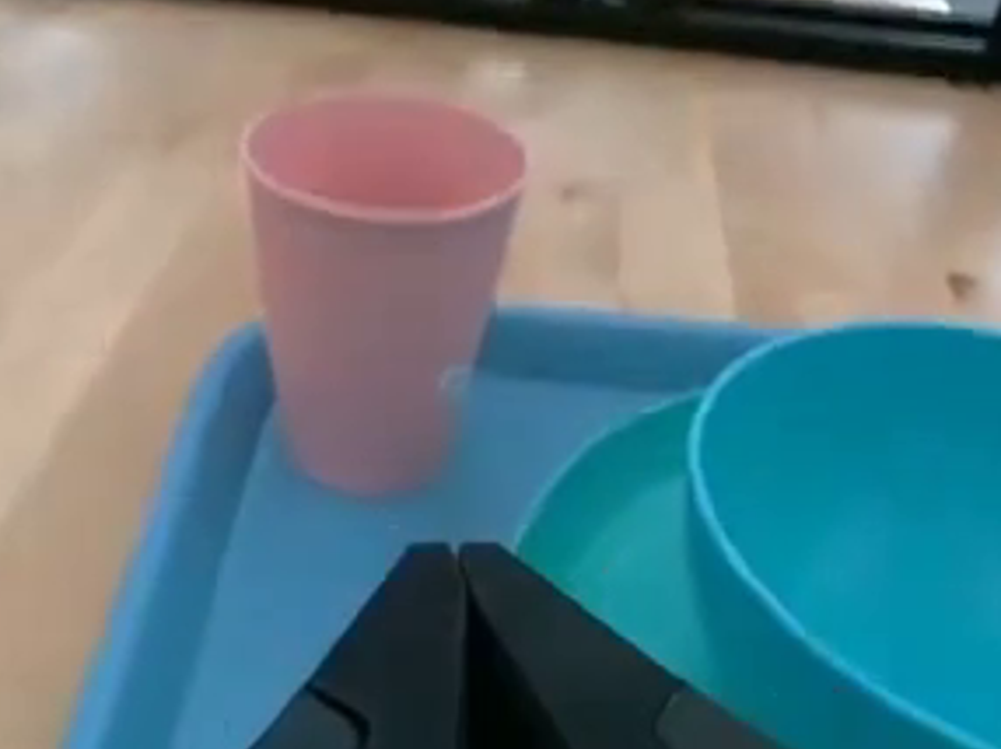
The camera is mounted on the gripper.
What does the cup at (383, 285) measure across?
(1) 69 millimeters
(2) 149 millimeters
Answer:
1
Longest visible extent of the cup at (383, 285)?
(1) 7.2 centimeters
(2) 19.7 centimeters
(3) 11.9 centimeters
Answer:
3
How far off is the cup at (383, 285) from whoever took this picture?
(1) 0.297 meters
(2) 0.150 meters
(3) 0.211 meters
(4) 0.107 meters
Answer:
1
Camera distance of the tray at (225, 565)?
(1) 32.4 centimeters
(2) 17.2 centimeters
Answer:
1
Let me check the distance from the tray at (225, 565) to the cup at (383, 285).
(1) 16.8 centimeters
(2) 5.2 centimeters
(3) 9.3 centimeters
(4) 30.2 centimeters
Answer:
3
